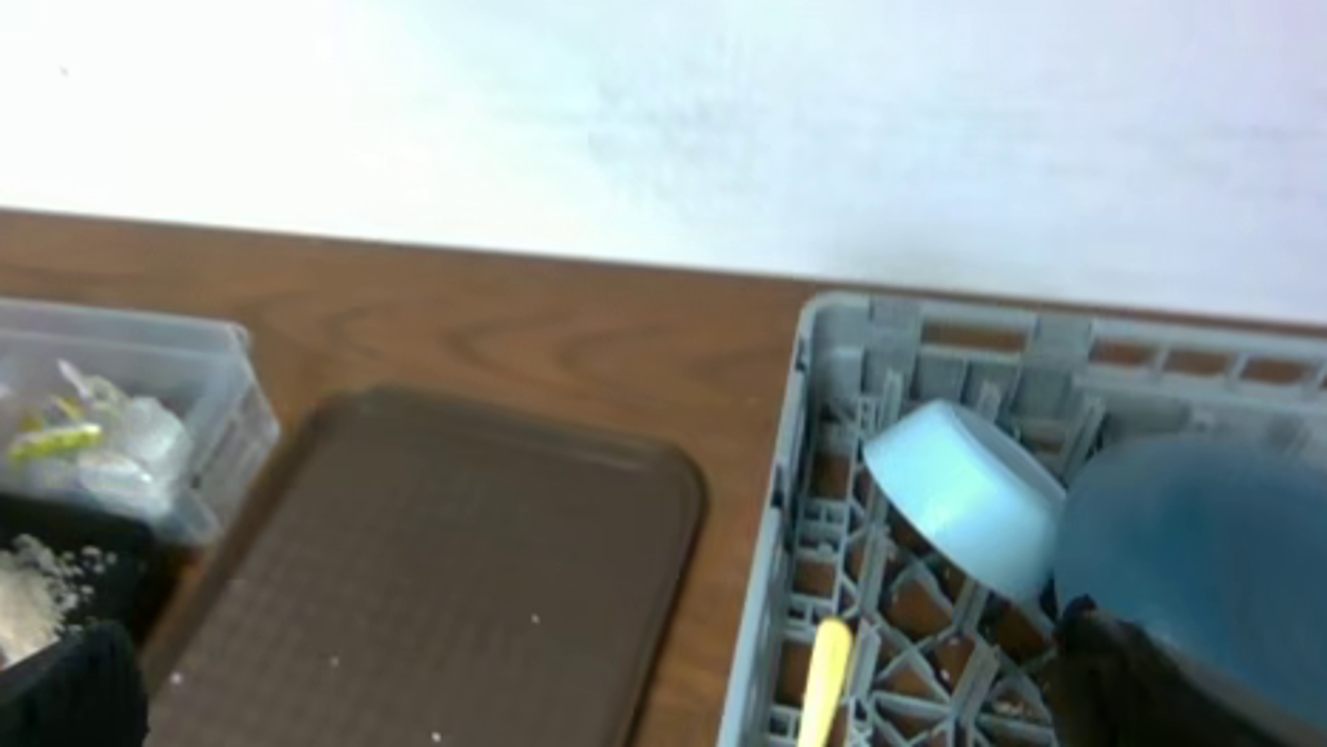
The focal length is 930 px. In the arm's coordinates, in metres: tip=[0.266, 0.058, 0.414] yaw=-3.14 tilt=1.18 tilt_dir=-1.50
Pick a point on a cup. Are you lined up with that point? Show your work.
Cup: at (959, 475)
Going straight down, the gripper lands: below the picture
Gap right in the picture ≈ 0.139 m
Gap up in the picture ≈ 0.232 m
Picture right, in the arm's axes = (cos(yaw), sin(yaw)) = (cos(-3.14), sin(-3.14)) = (-1.000, -0.002)
Picture up, in the arm's axes = (-sin(yaw), cos(yaw)) = (0.002, -1.000)
Move = gap right · picture right + gap up · picture up = 0.139 · (-1.000, -0.002) + 0.232 · (0.002, -1.000) = (-0.139, -0.232) m
Goal = tip + move = (0.266, 0.058) + (-0.139, -0.232) = (0.127, -0.174) m
Distance to move = √((-0.139)² + (-0.232)²) = 0.270 m
Lined up (within 0.02 m)? 0.270 ≥ 0.02, so no
